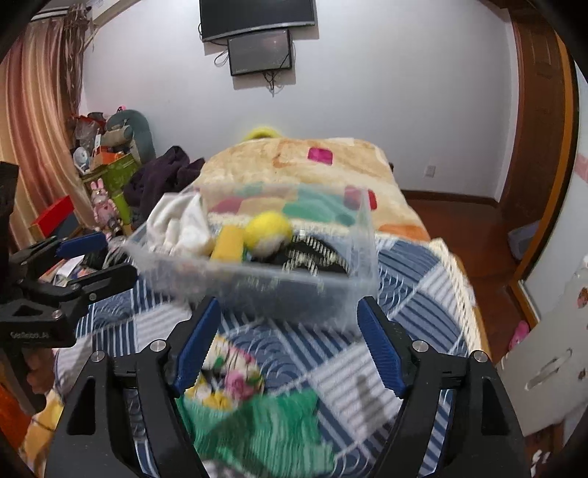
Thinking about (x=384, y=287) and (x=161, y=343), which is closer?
(x=161, y=343)

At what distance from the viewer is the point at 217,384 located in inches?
6.19

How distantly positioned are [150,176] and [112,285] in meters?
0.78

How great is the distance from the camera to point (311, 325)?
20.1cm

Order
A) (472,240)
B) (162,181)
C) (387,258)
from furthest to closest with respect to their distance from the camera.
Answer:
(472,240)
(162,181)
(387,258)

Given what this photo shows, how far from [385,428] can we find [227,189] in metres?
0.35

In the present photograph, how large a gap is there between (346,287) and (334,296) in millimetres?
14

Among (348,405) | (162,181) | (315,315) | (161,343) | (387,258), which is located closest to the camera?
(161,343)

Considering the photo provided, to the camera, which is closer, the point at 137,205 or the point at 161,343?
the point at 161,343

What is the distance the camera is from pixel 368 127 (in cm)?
133.0

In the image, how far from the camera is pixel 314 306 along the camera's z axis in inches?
7.02

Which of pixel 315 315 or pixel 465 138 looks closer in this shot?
pixel 315 315

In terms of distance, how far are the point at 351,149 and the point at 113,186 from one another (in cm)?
151.8

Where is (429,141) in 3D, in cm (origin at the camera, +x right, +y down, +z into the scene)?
(105.0, -76.0, 130.5)

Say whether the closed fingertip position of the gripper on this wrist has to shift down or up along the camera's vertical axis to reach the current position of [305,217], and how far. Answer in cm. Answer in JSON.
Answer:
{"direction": "up", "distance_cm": 7.9}

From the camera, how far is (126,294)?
0.24 m

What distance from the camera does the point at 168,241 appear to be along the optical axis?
0.719 ft

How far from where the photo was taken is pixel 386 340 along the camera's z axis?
0.08 metres

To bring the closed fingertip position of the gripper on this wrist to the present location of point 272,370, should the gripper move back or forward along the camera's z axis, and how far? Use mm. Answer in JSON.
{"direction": "forward", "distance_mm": 43}

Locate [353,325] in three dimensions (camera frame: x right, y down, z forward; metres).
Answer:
(0.059, 0.072, 0.185)

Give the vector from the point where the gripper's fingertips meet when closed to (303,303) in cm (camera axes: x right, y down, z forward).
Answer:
(1.2, 1.2, 5.1)

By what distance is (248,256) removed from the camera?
0.22 metres

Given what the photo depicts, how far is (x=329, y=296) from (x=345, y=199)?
6.19 inches

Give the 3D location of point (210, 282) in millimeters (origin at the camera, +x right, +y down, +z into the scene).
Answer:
(-69, 34, 194)

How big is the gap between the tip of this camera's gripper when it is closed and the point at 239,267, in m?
0.06

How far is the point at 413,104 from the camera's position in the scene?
1165 millimetres

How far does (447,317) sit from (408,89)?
1.59 metres
